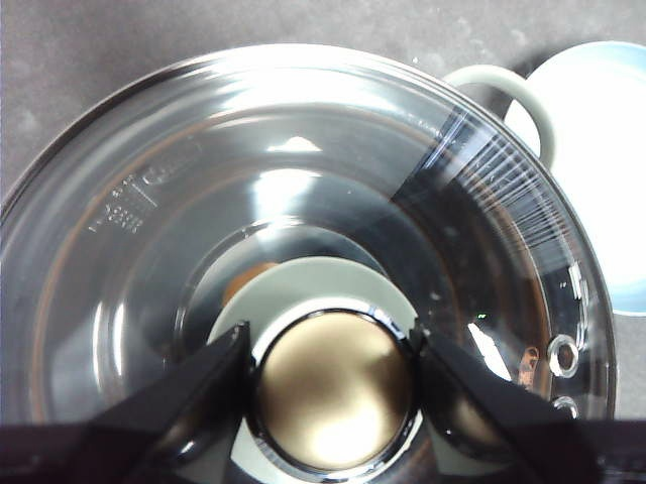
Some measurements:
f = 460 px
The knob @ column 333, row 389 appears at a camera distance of 11 centimeters.
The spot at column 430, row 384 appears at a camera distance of 11 centimeters.
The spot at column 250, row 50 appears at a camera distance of 17 centimeters.
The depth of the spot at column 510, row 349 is 20 centimeters.
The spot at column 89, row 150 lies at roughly 17 centimeters from the camera.
